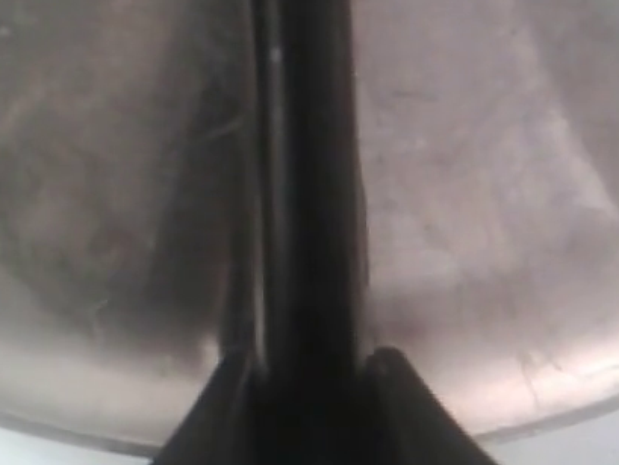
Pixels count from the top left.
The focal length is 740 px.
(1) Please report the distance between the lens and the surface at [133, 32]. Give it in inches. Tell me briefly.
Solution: It's about 4.2 inches away.
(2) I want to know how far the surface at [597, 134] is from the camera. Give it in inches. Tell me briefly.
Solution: Roughly 4.7 inches from the viewpoint.
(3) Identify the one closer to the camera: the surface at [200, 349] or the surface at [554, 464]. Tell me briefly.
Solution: The surface at [200, 349] is nearer the lens.
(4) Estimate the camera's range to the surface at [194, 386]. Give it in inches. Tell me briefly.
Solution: I'd say 5.1 inches.
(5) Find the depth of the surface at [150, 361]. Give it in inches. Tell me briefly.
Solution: Roughly 5.0 inches.
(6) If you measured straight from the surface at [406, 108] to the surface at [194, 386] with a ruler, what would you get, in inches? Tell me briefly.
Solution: About 2.3 inches apart.
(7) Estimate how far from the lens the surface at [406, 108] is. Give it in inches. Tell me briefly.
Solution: The camera is 4.5 inches from the surface at [406, 108].
